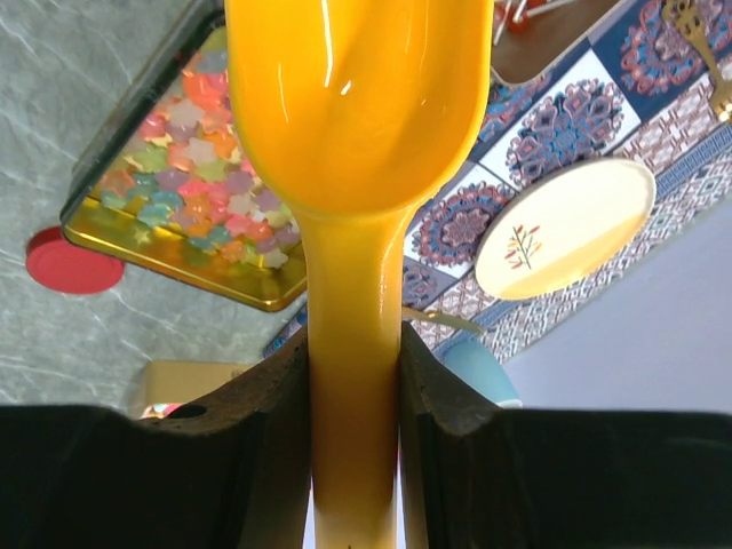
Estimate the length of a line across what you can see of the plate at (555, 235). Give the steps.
Real size ≈ 20.6 cm
Edge pixels: (482, 288), (647, 168)
Apparent size = √((647 - 482)² + (288 - 168)²) = 204 px
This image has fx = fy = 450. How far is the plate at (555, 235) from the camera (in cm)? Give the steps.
Depth = focal length · real size / apparent size = 450 · 20.6 / 204 = 45.4 cm
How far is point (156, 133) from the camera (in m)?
0.28
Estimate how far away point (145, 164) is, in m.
0.29
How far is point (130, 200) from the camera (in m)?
0.30
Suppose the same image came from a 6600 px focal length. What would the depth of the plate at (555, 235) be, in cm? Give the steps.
Depth = focal length · real size / apparent size = 6600 · 20.6 / 204 = 666.5 cm
